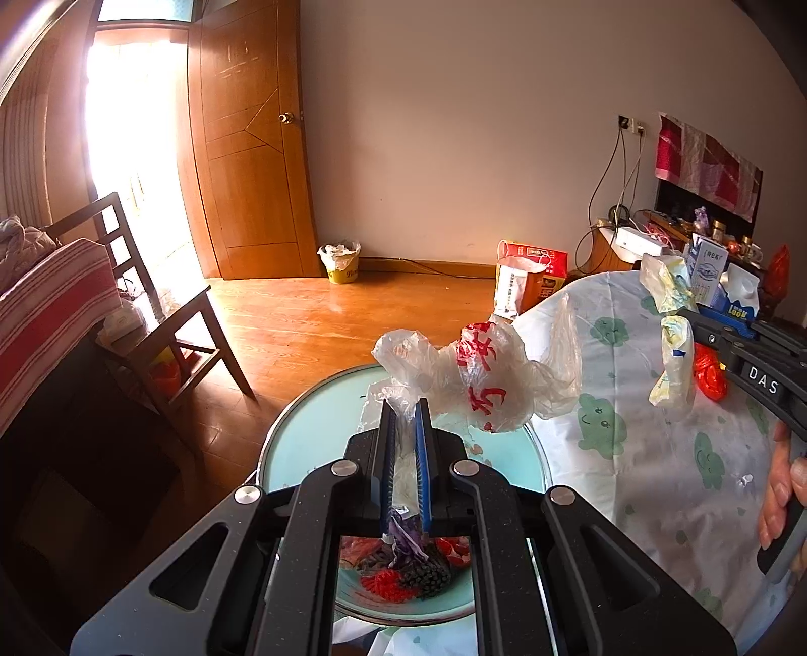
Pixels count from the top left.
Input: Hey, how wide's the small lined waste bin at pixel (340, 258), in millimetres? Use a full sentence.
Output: Edge to edge, the small lined waste bin at pixel (340, 258) spans 189mm.
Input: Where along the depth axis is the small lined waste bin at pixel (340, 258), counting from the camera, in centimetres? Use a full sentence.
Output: The small lined waste bin at pixel (340, 258) sits 164.1cm from the camera.
